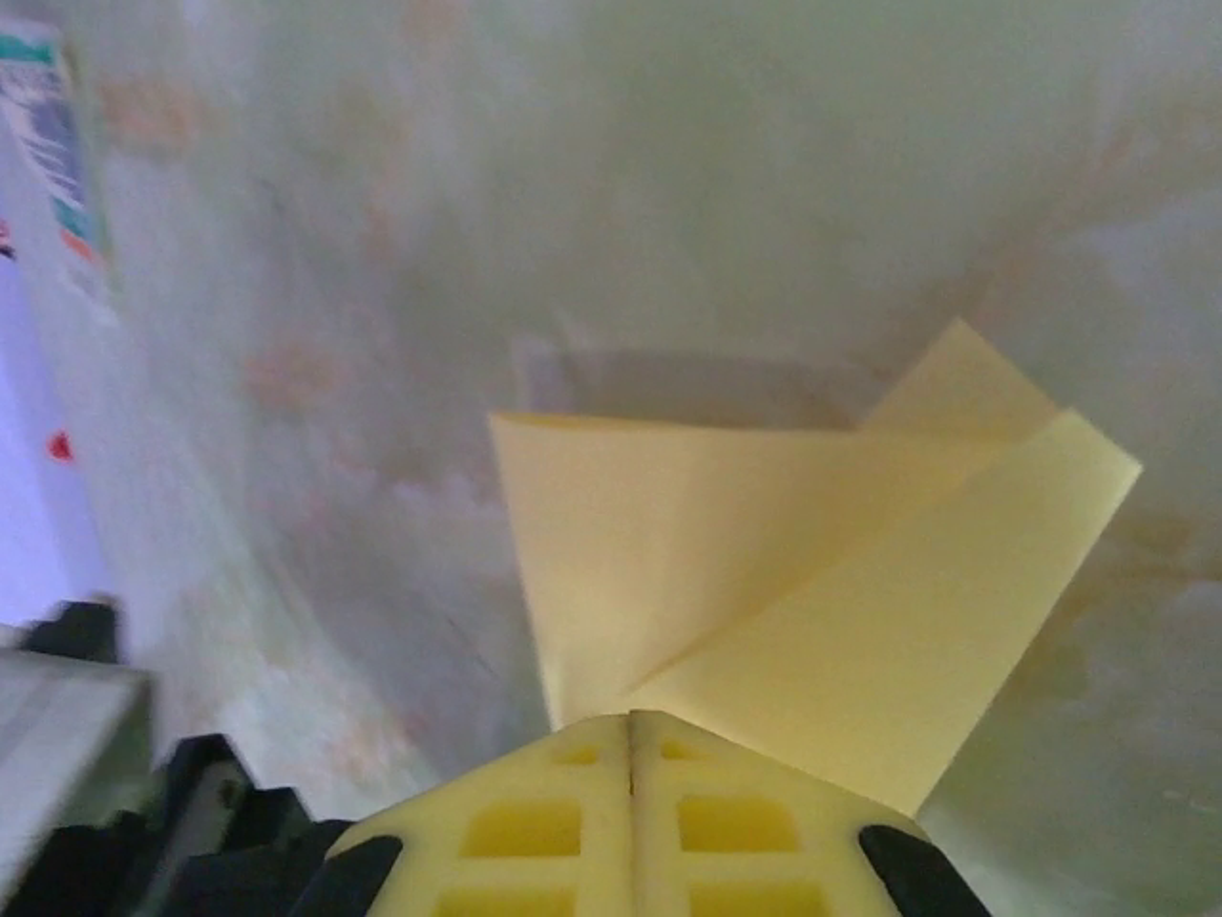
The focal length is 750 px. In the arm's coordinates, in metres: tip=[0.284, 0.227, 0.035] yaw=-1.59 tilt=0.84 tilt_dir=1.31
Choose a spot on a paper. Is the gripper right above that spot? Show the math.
Paper: at (764, 556)
Where the gripper would land: (737, 686)
Gap right in the image ≈ 0.005 m
Gap up in the image ≈ 0.021 m
Image right, in the arm's axes = (cos(yaw), sin(yaw)) = (cos(-1.59), sin(-1.59)) = (-0.019, -1.000)
Image up, in the arm's axes = (-sin(yaw), cos(yaw)) = (1.000, -0.019)
Move = gap right × image right + gap up × image up = 0.005 × (-0.019, -1.000) + 0.021 × (1.000, -0.019) = (0.021, -0.005) m
Target = tip + move = (0.284, 0.227) + (0.021, -0.005) = (0.305, 0.222) m
Distance to move = √(0.021² + (-0.005)²) = 0.022 m
Lined up (within 0.02 m)? 0.022 ≥ 0.02, so no
